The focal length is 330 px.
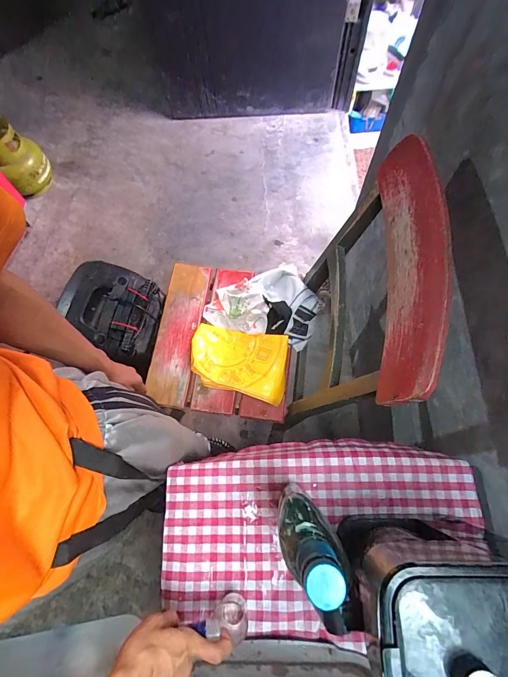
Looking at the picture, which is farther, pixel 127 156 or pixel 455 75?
pixel 127 156

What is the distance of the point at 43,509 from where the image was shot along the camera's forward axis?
12.77 inches

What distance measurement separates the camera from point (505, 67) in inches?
16.45

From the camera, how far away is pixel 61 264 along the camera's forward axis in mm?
1482

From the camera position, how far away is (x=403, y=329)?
456 millimetres

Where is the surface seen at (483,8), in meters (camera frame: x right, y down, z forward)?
(0.309, -0.443, 0.447)

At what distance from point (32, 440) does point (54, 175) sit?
1.763 m

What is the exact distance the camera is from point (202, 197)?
1.546m

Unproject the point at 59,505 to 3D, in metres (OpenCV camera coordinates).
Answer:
(-0.194, 0.167, 0.333)

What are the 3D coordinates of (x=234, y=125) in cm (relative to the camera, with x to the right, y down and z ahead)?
(-9.7, -103.3, 161.4)

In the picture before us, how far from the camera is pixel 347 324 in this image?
4.090 feet

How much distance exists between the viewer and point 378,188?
570 millimetres

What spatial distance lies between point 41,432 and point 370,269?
946mm

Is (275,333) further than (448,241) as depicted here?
Yes

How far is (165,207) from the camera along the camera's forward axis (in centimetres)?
151.7

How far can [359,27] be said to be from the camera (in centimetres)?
111.2

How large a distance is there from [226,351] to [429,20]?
2.440 ft

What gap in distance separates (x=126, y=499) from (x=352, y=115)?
1976 mm

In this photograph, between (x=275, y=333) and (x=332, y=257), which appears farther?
(x=275, y=333)

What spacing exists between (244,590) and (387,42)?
213.6 cm

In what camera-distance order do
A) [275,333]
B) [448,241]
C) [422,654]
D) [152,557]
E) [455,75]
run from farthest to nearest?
[152,557]
[275,333]
[455,75]
[448,241]
[422,654]

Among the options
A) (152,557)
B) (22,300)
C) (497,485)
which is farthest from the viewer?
(152,557)

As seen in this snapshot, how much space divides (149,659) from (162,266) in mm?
1291
